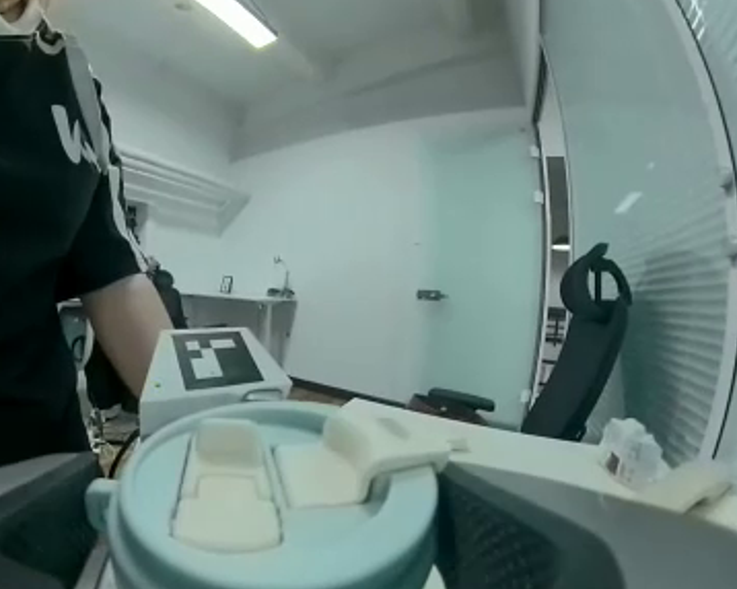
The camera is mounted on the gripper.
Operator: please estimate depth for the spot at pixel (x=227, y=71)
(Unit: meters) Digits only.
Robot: 2.803
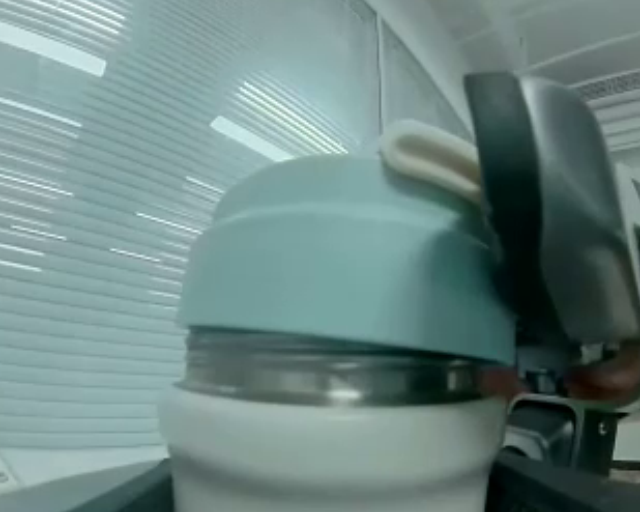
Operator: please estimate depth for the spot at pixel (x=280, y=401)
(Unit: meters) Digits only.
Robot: 0.055
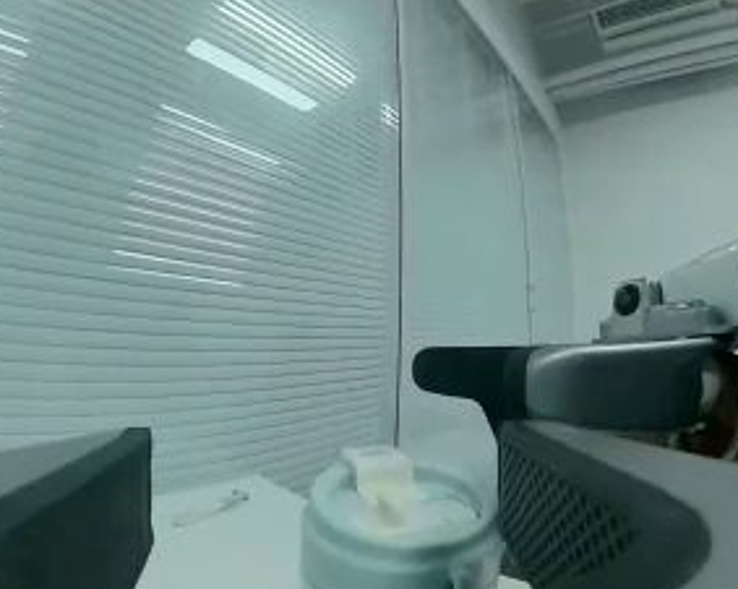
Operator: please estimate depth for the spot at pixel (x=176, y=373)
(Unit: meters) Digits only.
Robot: 0.547
